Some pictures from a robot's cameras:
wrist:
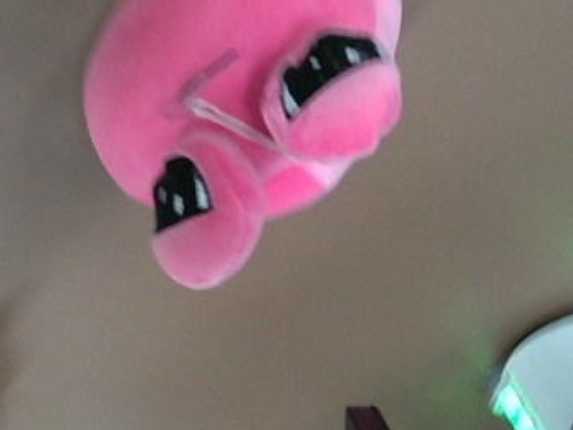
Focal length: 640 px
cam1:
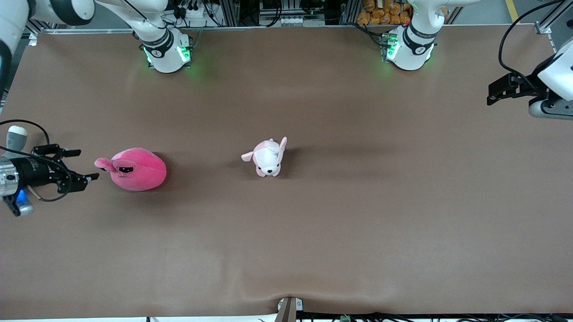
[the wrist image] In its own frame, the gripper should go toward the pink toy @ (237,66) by 2.9 centimetres right and 9.7 centimetres up.
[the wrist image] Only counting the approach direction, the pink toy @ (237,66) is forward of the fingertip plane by 13.1 centimetres.
